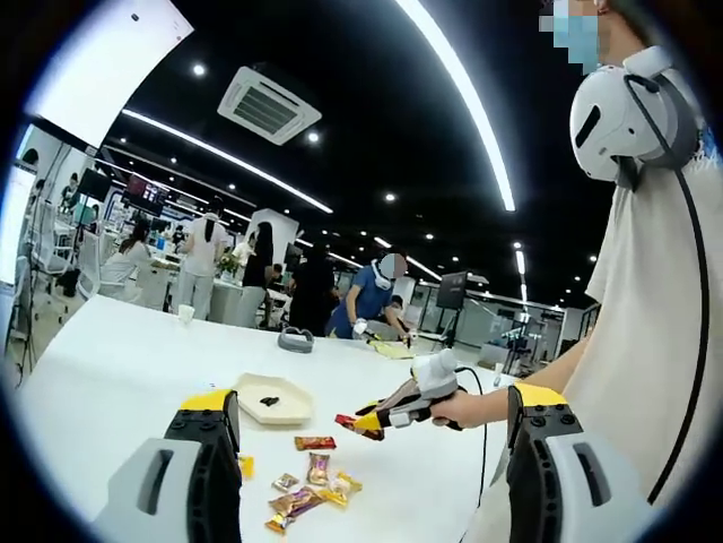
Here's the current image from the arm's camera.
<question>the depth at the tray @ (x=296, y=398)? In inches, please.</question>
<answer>21.8 in.</answer>
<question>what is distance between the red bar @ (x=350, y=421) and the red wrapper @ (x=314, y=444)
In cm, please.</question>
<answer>10.3 cm.</answer>
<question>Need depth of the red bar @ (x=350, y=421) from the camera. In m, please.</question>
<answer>0.371 m.</answer>
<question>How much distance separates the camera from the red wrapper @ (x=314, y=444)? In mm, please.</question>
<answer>380 mm.</answer>
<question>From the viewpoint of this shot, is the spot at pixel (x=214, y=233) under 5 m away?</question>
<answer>Yep.</answer>
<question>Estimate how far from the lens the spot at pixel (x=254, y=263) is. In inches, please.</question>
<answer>99.7 in.</answer>
